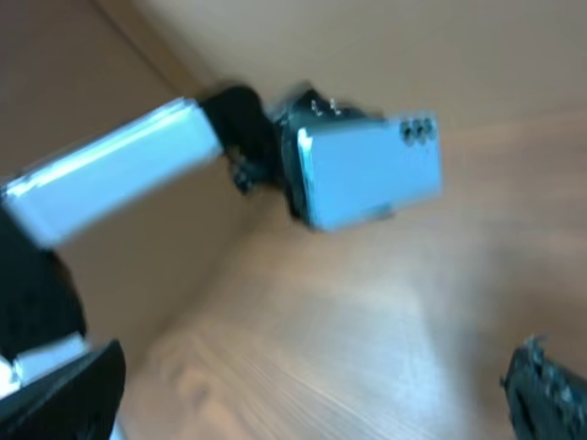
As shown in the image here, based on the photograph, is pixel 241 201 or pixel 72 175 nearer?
pixel 72 175

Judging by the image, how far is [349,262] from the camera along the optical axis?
2.238 feet

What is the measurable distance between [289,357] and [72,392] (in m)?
0.58

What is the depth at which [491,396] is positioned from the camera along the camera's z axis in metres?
0.39

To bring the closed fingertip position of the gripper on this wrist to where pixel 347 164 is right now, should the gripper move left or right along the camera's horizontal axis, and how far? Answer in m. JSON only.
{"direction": "right", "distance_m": 0.034}

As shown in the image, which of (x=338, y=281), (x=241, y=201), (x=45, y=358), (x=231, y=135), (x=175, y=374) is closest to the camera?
(x=45, y=358)

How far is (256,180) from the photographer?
0.43 m

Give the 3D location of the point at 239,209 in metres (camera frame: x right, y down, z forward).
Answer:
(-0.146, -0.028, 1.091)

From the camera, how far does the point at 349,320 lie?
59.1 cm

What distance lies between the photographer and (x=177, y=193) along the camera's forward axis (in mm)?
1001

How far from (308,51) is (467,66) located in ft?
1.04

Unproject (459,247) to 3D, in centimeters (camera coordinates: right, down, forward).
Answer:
(23.3, 3.9, 54.4)

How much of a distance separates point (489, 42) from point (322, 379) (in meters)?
0.55

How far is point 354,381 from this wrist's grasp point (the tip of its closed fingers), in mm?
459

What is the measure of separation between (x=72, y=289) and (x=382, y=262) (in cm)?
43.1

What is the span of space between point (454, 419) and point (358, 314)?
0.21 m

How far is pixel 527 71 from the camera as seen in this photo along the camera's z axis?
22.59 inches

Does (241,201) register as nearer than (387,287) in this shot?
No

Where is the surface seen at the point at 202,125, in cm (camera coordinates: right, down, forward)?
(-8.5, -8.9, 37.9)

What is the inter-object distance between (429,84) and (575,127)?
0.807ft

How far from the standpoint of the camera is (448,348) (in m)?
0.45

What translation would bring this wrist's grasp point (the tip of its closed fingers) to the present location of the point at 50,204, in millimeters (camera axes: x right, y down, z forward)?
(-201, -47, 235)

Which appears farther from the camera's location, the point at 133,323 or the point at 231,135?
the point at 133,323

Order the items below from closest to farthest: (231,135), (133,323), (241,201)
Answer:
(231,135) < (133,323) < (241,201)

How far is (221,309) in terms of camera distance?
2.785 ft

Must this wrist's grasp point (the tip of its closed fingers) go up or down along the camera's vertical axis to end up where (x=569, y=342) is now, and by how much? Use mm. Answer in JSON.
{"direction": "down", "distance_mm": 87}

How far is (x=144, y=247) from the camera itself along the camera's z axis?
37.77 inches
